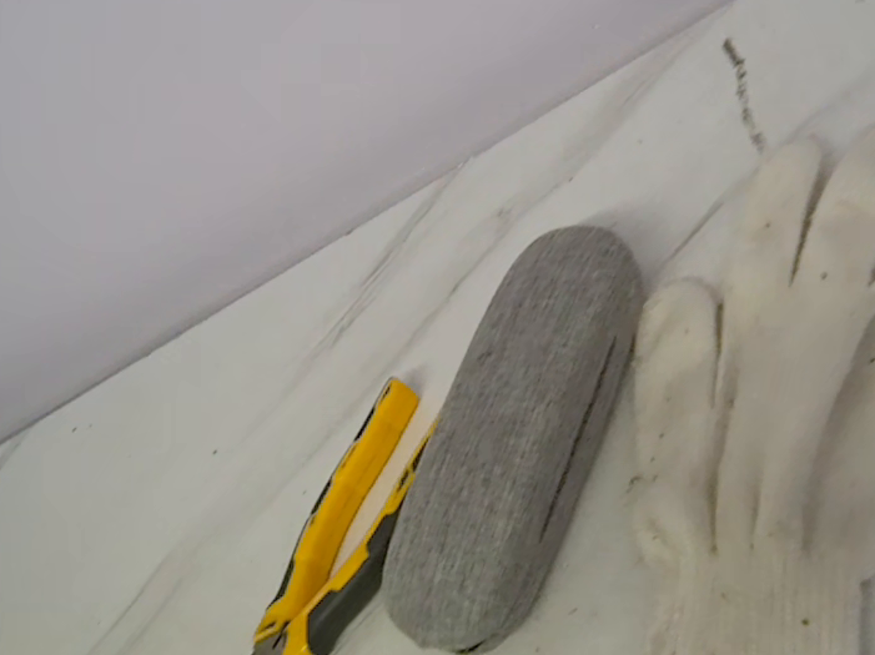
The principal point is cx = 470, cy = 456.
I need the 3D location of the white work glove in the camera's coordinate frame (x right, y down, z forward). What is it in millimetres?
96, -18, 261
